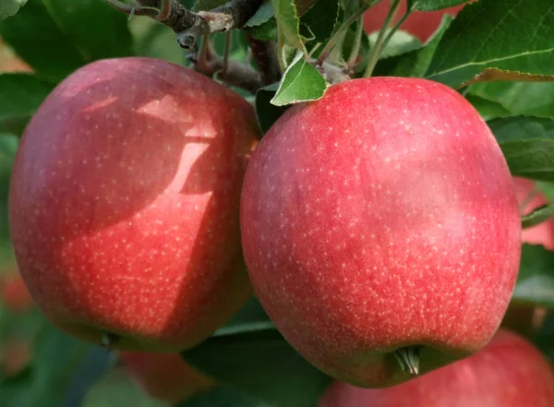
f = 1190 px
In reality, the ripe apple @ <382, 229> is 7 centimetres wide.
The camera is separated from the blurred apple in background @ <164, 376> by 48 centimetres.
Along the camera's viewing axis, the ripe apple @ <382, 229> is 31 centimetres out.
